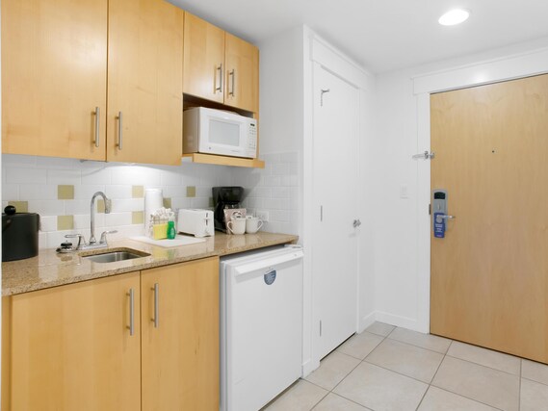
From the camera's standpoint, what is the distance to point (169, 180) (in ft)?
7.46

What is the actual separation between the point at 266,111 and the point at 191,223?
97 centimetres

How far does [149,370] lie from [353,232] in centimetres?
187

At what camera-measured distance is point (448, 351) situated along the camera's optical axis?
2.49 meters

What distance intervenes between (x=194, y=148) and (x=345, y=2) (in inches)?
49.2

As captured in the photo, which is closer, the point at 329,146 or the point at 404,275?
the point at 329,146

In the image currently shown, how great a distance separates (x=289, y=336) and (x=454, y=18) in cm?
225

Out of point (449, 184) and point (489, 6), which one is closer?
point (489, 6)

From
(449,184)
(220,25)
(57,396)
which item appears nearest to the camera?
(57,396)

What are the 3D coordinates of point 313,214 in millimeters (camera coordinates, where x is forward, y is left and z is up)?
(2260, -277, -61)

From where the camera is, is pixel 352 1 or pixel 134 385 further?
pixel 352 1

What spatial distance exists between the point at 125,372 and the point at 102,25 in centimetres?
157

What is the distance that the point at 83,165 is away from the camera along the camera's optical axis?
1.84 metres

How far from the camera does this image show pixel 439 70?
105 inches

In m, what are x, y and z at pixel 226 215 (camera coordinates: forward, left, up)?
(2.24, 0.33, -0.07)

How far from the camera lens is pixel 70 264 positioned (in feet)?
4.56

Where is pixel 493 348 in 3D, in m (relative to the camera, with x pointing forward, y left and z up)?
(2.50, -1.71, -1.12)

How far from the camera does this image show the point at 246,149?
221 centimetres

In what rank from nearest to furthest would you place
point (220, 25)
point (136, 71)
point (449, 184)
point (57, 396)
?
point (57, 396) → point (136, 71) → point (220, 25) → point (449, 184)

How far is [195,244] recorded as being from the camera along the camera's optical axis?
6.15 ft

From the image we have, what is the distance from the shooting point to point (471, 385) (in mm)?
2045

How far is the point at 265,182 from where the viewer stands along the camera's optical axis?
2.38 metres

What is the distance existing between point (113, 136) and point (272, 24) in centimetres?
129
